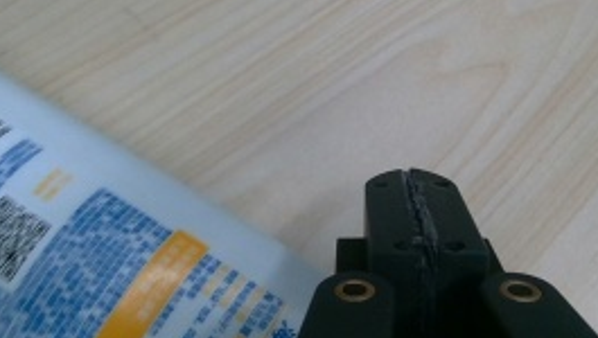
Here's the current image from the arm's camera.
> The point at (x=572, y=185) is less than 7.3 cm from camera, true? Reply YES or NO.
NO
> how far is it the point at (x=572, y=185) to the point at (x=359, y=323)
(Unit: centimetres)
10.4
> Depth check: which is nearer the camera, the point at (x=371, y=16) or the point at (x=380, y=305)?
point at (x=380, y=305)
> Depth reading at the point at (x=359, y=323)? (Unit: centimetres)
6.4
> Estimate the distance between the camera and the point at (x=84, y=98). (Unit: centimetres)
15.7
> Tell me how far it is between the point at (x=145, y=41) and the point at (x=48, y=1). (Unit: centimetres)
3.7
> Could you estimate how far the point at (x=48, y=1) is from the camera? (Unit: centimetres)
17.3
